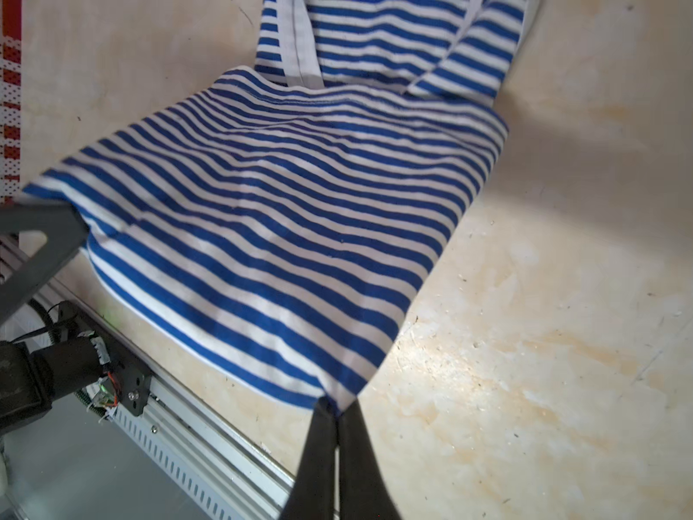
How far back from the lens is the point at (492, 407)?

21.4 centimeters.

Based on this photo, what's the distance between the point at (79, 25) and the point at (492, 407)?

56.9 centimeters.

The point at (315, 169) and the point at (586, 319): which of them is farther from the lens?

The point at (586, 319).

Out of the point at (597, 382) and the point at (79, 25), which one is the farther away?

The point at (79, 25).

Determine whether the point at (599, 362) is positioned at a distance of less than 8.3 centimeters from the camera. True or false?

False.

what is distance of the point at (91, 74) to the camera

33.5 centimeters.

